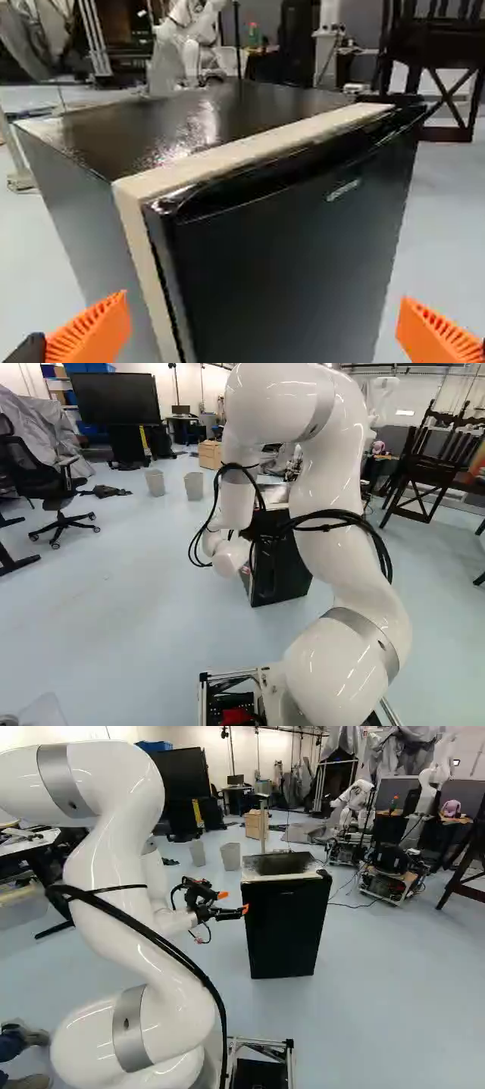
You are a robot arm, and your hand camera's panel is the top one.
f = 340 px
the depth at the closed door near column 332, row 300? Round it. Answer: 0.5 meters or so.
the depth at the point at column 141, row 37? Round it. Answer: 5.9 meters or so.
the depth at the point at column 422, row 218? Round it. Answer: 1.8 meters or so.
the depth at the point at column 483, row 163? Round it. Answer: 2.4 meters or so.
